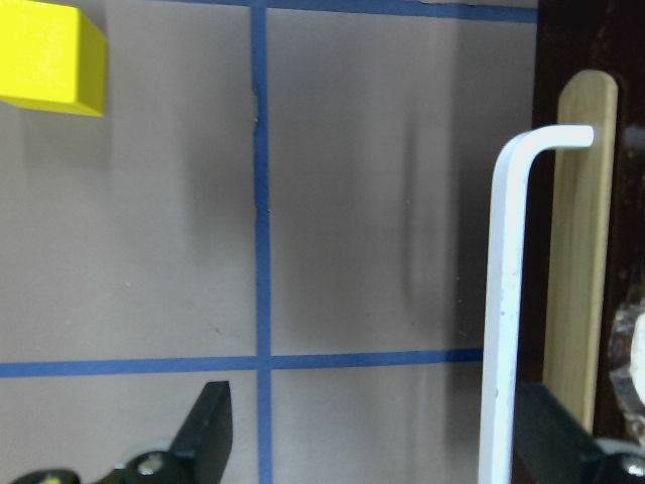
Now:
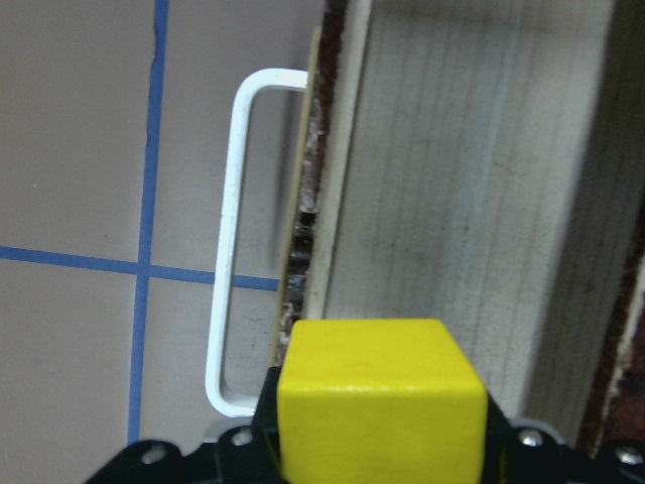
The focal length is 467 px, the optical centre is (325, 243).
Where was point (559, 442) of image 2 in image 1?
on the gripper
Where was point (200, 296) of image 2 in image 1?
[330, 383]
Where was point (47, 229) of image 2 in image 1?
[148, 333]
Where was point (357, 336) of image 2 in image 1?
out of view
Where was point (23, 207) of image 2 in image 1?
[117, 312]
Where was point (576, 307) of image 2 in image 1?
out of view
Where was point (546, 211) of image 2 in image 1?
out of view
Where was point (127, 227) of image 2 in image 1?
[241, 317]
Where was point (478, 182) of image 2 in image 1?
out of view
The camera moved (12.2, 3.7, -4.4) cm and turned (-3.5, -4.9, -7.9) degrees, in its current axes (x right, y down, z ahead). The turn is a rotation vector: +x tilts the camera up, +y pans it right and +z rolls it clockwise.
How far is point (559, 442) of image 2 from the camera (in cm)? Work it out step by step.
Match in image 1: it moves with the camera, so can't triangulate
Depth by eye ≈ 11.1 cm
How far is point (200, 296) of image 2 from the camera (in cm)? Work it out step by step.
Match in image 1: (330, 383)
Lens distortion: small
Without the rotation = (330, 383) rotated by (3.5, 4.9, 7.9) degrees = (352, 355)
Shift in x = 352 - 200 = 152 px
Pixels from centre = 352 - 325 = 27 px
Depth = (focal length * move right - pixels from centre * move ahead) / shift = (467 * 12.2 - 27 * (-4.4)) / 152 = (5697.4 - (-118.8)) / 152 = 5816.2 / 152 = 38.3 cm
